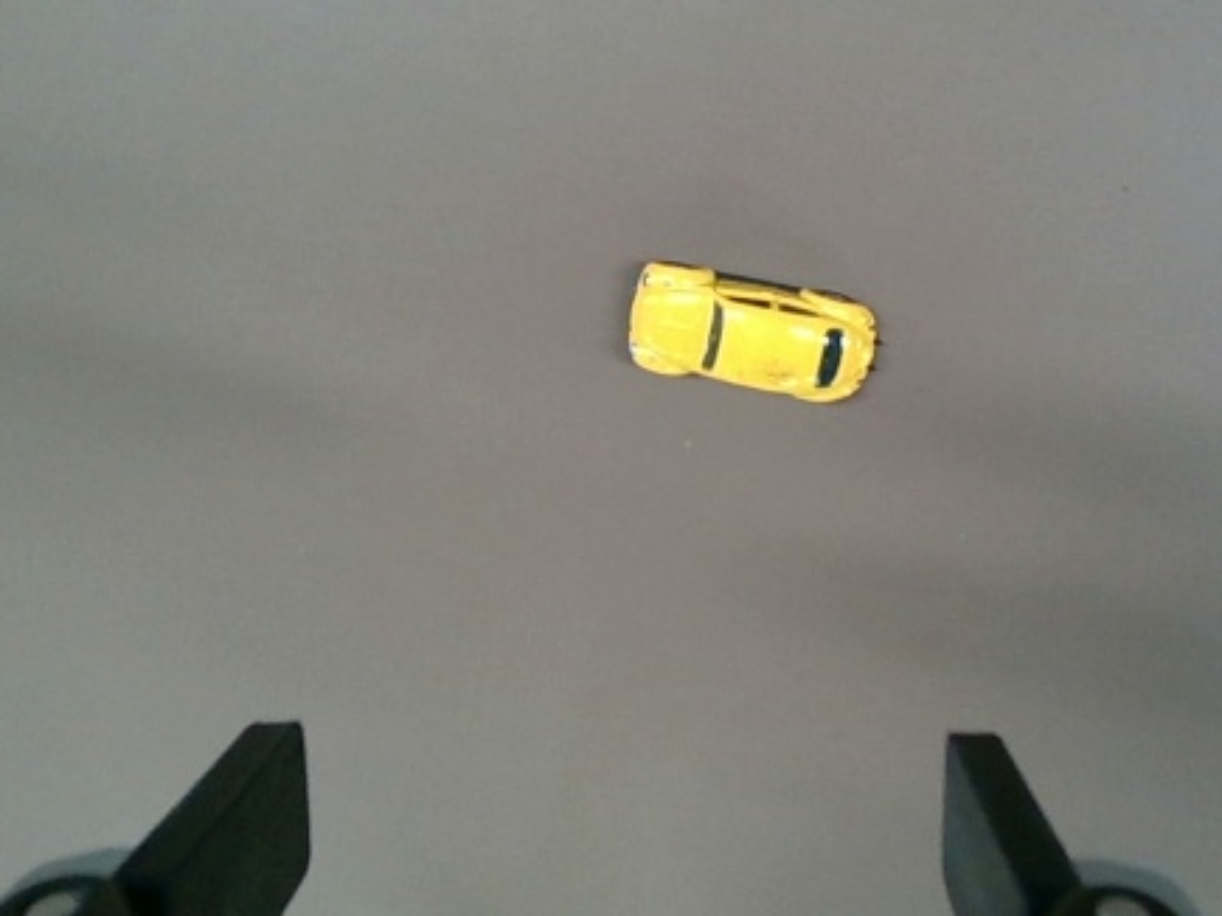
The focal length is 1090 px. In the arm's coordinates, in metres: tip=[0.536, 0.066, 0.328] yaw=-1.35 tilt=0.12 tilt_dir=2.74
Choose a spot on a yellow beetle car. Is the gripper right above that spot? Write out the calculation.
Yellow beetle car: pixel (751, 330)
Spot straight below the gripper: (721, 353)
Gap right in the picture ≈ 0.012 m
Gap up in the picture ≈ 0.010 m
Picture right, in the arm's axes = (cos(yaw), sin(yaw)) = (cos(-1.35), sin(-1.35)) = (0.219, -0.976)
Picture up, in the arm's axes = (-sin(yaw), cos(yaw)) = (0.976, 0.219)
Move = gap right · picture right + gap up · picture up = 0.012 · (0.219, -0.976) + 0.010 · (0.976, 0.219) = (0.012, -0.010) m
New position = tip + move = (0.536, 0.066) + (0.012, -0.010) = (0.548, 0.056) m
Distance to move = √(0.012² + (-0.010)²) = 0.016 m
Lined up (within 0.02 m)? 0.016 < 0.02, so yes
